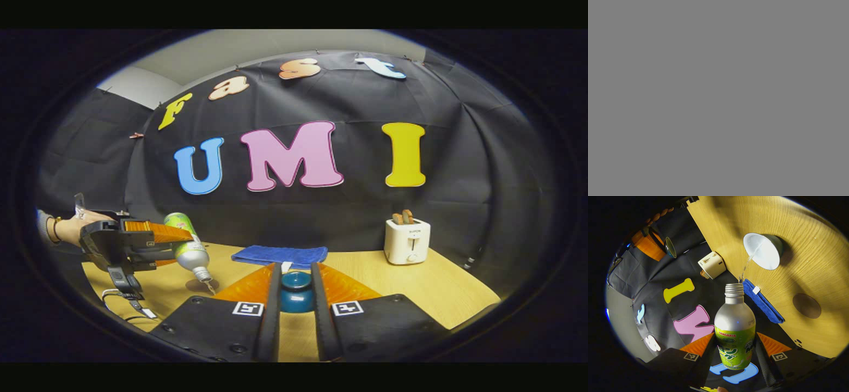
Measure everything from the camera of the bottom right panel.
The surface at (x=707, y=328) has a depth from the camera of 59.9 cm.
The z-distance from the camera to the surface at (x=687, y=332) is 61.6 cm.
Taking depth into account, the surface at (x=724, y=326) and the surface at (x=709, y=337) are 3.6 cm apart.
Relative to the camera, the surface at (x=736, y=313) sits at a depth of 10.0 cm.
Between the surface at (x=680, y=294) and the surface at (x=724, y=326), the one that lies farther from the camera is the surface at (x=680, y=294).
